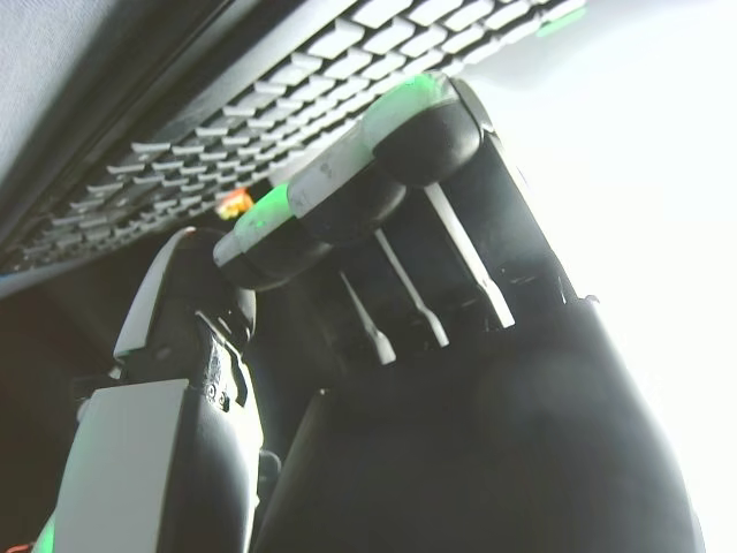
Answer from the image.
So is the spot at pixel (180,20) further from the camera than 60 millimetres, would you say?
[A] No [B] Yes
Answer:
[B]
